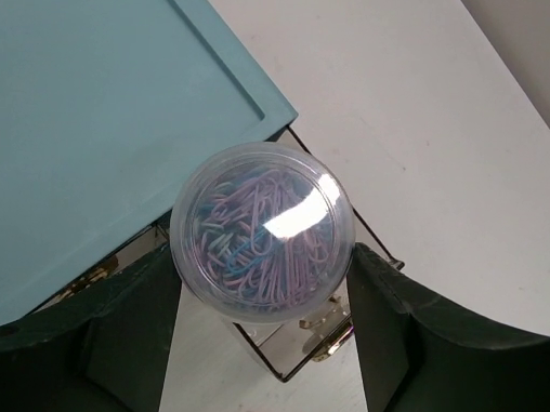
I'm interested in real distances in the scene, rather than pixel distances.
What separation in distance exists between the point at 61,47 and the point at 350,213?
0.138 m

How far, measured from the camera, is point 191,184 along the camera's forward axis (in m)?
0.135

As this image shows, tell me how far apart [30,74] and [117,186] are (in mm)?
58

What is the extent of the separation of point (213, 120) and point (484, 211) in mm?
307

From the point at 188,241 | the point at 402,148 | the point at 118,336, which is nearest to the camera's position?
the point at 118,336

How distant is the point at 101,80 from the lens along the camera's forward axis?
17.8 centimetres

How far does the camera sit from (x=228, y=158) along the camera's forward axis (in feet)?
0.450

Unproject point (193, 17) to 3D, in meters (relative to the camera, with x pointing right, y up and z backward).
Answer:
(-0.037, 0.085, -0.191)

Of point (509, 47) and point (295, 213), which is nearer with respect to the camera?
point (295, 213)

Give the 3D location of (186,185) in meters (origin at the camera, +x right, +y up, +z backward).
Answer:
(-0.028, 0.007, -0.135)

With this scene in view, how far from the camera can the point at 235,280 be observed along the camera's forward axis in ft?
0.427

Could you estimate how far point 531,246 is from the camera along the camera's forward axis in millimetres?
400

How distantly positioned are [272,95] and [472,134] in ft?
0.944

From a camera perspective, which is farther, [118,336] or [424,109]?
[424,109]

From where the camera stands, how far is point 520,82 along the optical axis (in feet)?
1.437

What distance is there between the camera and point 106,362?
86 millimetres

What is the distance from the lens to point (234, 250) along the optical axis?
0.132m

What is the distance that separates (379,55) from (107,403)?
0.384 metres

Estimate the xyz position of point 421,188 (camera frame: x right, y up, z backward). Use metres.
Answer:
(0.132, 0.016, -0.380)

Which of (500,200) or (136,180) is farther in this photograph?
(500,200)

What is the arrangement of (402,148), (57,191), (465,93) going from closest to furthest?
(57,191) → (402,148) → (465,93)

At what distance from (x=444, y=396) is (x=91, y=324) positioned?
0.063 metres

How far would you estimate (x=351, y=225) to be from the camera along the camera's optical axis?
139 mm
